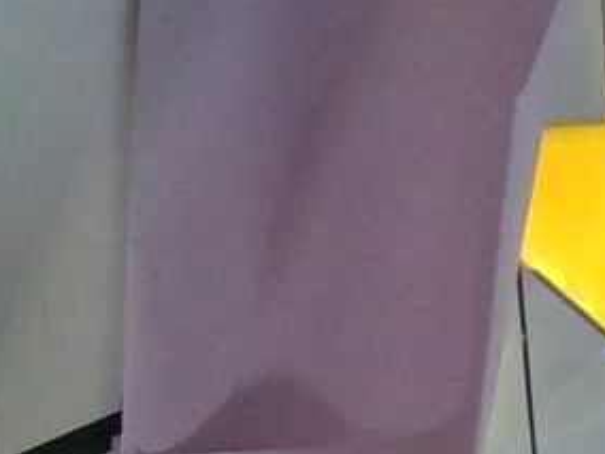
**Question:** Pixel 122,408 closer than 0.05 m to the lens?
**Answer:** no

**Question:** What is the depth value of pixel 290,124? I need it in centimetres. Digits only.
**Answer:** 13

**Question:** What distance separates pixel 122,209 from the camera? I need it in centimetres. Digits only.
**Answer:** 10

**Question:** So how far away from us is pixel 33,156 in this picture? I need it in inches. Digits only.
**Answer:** 4

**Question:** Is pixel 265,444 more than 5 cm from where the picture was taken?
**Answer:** yes

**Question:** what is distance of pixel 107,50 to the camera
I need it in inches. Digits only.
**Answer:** 4

